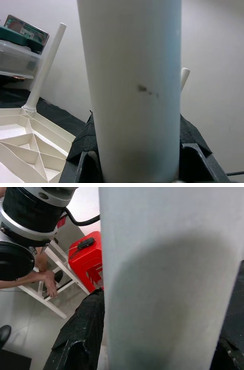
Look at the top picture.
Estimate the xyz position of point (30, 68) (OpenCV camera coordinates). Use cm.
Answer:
(-53.0, -13.6, 88.0)

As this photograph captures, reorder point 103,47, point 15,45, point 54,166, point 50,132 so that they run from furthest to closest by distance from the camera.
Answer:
1. point 15,45
2. point 50,132
3. point 54,166
4. point 103,47

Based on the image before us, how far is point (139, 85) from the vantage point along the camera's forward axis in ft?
0.176

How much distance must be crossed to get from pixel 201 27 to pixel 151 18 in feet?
3.086

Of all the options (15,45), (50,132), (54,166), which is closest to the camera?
(54,166)

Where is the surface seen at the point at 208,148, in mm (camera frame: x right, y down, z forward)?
(36, 24, 65)

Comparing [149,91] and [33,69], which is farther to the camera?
[33,69]

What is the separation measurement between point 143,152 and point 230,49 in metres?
0.974

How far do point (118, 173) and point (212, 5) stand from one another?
102.0cm

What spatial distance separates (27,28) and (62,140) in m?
0.719

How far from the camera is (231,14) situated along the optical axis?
0.816 metres

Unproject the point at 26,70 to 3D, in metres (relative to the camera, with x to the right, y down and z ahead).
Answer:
(-0.542, -0.119, 0.864)

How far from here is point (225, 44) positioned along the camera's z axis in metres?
0.820

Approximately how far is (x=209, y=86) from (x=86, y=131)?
35.10 inches

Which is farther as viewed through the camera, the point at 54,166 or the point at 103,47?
the point at 54,166

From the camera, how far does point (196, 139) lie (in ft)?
0.225

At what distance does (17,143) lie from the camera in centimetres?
40.1

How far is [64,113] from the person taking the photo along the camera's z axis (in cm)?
82.1

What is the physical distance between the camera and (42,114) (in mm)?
704

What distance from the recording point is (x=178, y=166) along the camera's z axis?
0.066 metres

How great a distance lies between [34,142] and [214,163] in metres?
0.472

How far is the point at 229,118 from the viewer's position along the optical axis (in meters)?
0.823
